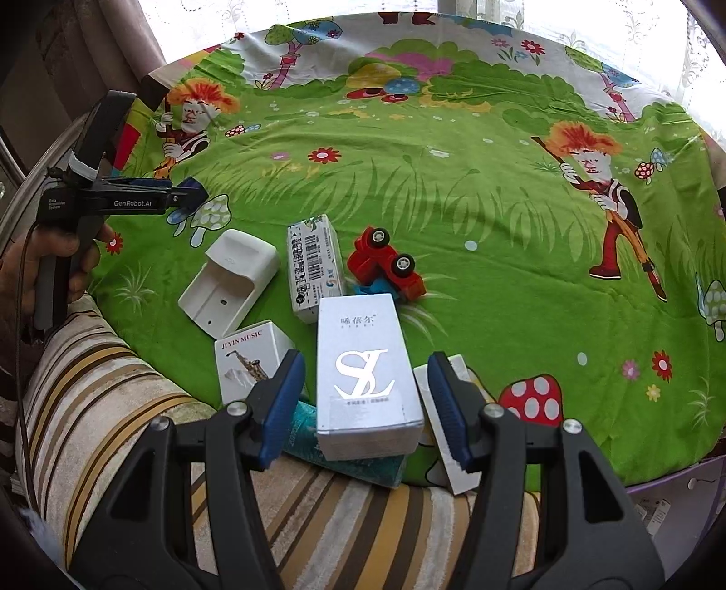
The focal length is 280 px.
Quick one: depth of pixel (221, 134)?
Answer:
I'd estimate 360mm.
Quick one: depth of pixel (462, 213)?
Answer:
I'd estimate 223mm.
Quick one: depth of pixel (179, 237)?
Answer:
I'd estimate 251mm.
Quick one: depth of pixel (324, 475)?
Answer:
I'd estimate 122mm.
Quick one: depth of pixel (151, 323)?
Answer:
I'd estimate 201mm.
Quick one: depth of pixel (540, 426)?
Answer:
I'd estimate 69mm.
